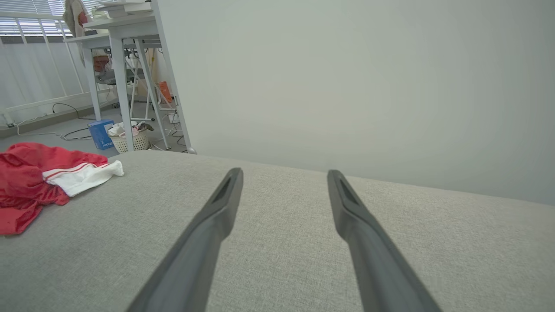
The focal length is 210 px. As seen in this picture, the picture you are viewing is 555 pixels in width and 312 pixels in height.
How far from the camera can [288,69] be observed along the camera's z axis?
23.17 inches

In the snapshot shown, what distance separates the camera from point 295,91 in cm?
60.7

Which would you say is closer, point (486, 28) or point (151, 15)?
point (486, 28)

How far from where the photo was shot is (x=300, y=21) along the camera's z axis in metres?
0.524

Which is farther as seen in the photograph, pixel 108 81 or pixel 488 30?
pixel 108 81

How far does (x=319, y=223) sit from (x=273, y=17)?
1.707 ft

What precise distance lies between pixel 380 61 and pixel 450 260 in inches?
16.87

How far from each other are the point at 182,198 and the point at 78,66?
327.2 cm

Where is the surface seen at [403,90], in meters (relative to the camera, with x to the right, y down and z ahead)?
(0.301, -0.153, 0.500)

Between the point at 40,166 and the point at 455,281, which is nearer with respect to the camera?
the point at 455,281

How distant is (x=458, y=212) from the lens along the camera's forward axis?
322 mm

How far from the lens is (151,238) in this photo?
0.945 feet

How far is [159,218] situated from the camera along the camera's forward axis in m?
0.323

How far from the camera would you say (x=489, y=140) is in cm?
47.0

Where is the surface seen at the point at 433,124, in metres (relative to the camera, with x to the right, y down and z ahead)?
(0.378, -0.073, 0.504)

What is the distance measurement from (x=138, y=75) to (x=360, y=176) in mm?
2589

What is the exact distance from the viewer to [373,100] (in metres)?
0.536
